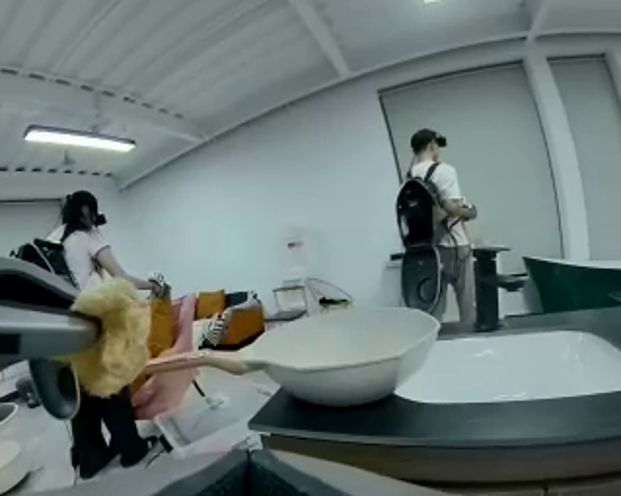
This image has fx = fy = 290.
Of pixel (429,86) and pixel (468,386), which is a longer way from the camera? pixel (429,86)
dist pixel (489,216) to pixel (440,337) (meters)? 2.80 m
If I'm looking through this camera, how far away is pixel (440,337) (meters)? 0.66 m
What's the distance to pixel (489,216) from the camera position (meters)? 2.93 m
Identify whichever of pixel (448,107) and pixel (242,43) lies farther from the camera. pixel (448,107)
does pixel (361,323) exceed 0.37 m in distance from the camera
(Y/N) Y
Checking: how far is pixel (242,43) from pixel (429,86) (meters)? 1.96 m
